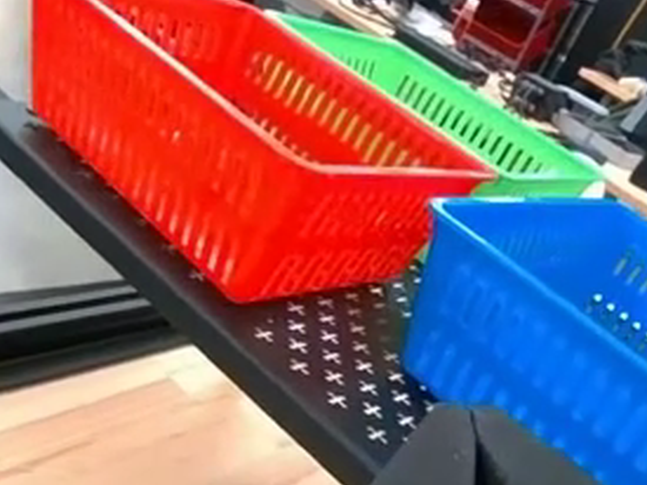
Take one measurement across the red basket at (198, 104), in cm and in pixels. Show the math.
Real size: about 15.8 cm
Edges: (33, 9), (406, 264)
Size in the image = sqrt((406 - 33)^2 + (264 - 9)^2) = 452 px
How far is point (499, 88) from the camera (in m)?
2.174
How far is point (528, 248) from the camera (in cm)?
28.9
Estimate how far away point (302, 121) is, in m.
0.332
